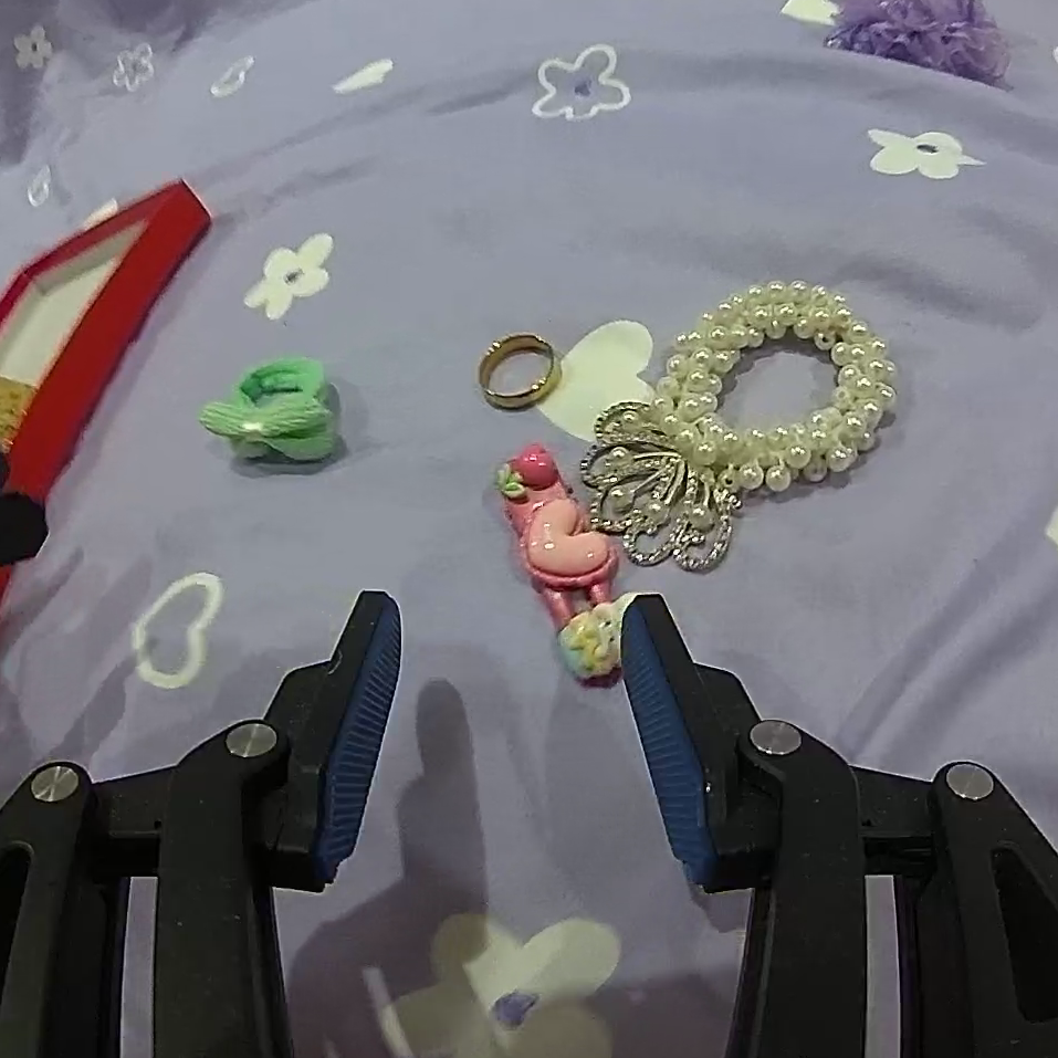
Operator: If the purple fabric flower at (903, 18) and the pink cartoon hair clip at (572, 562) exchange spots in this image, where does the pink cartoon hair clip at (572, 562) sit relative to the purple fabric flower at (903, 18), left or right?
Robot: Right.
Operator: Reading the scene left to right like a line of text, which comes first, the purple fabric flower at (903, 18) or the pink cartoon hair clip at (572, 562)?
Robot: The pink cartoon hair clip.
